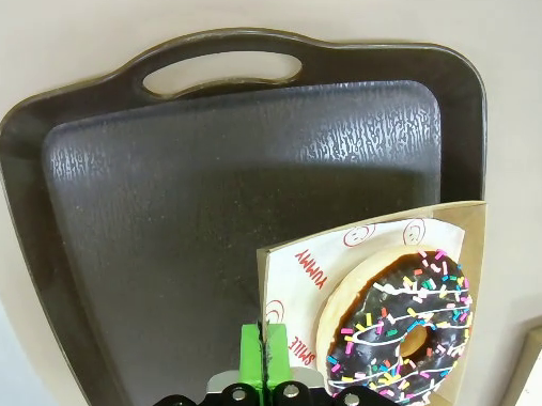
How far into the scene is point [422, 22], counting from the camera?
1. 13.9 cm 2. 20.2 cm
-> 2
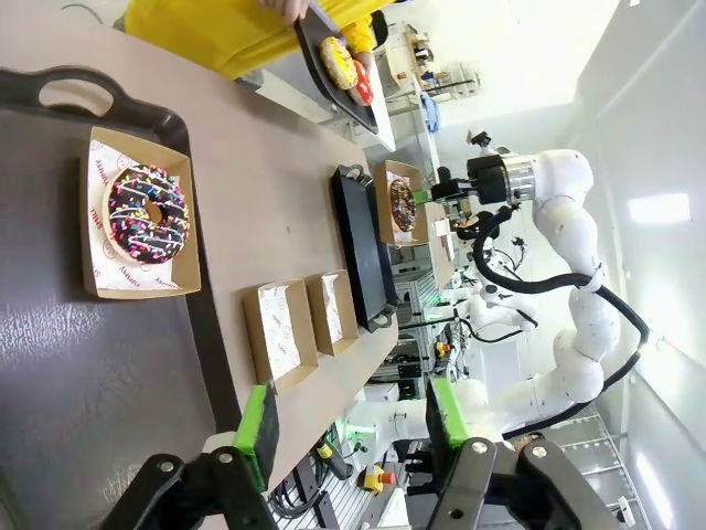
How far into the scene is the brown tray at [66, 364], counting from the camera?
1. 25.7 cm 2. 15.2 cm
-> 1
